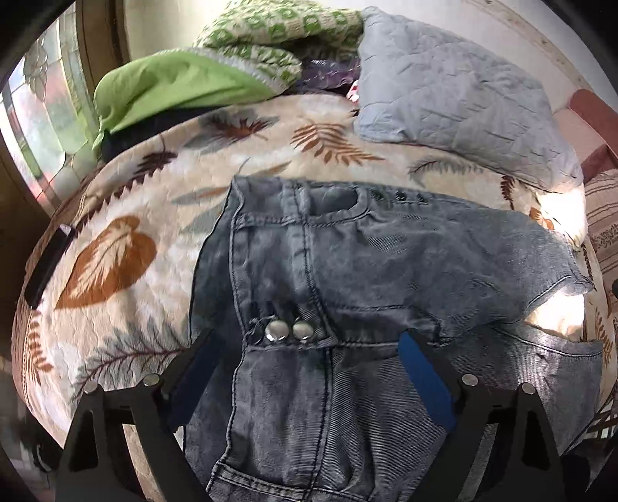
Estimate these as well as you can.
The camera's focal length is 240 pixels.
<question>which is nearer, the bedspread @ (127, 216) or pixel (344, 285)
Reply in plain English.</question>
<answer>Should be pixel (344, 285).</answer>
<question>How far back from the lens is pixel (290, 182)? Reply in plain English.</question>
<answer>Its depth is about 251mm.</answer>
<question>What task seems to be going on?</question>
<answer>Handling or folding a denim garment</answer>
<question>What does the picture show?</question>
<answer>A two-fingered gripper is above grey denim clothing on a leaf-print cover, with a grey quilted pillow, green fabric and a dark phone-like object nearby.</answer>
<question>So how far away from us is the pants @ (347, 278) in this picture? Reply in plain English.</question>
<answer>Looks like 178mm.</answer>
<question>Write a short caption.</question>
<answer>A gripper hovers over a grey denim garment laid on a leaf-patterned bedspread.</answer>
